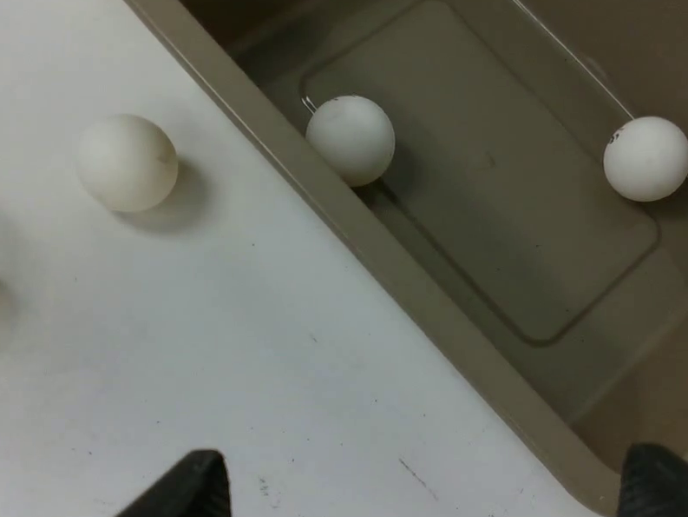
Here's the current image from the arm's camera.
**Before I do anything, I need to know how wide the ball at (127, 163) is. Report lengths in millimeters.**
39

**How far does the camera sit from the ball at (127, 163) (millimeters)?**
312

